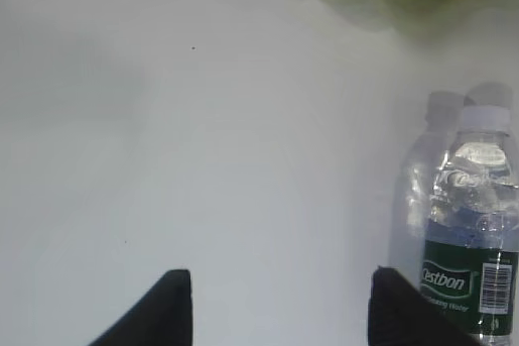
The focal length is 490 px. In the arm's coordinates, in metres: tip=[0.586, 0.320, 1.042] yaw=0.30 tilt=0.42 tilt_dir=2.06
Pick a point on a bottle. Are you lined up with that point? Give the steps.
Bottle: pixel (473, 243)
Spot straight below the gripper: (303, 230)
Error right in the picture: about 0.109 m
Error up in the picture: about -0.002 m
Picture right, in the arm's axes = (cos(yaw), sin(yaw)) = (cos(0.30), sin(0.30)) = (0.955, 0.296)
Picture up, in the arm's axes = (-sin(yaw), cos(yaw)) = (-0.296, 0.955)
Move = error right * picture right + error up * picture up = 0.109 * (0.955, 0.296) + (-0.002) * (-0.296, 0.955) = (0.105, 0.030) m
New position = tip + move = (0.586, 0.320) + (0.105, 0.030) = (0.691, 0.350) m
Length of the move = sqrt(0.105^2 + 0.030^2) = 0.109 m
Lined up (within 0.02 m)? 0.109 >= 0.02, so no
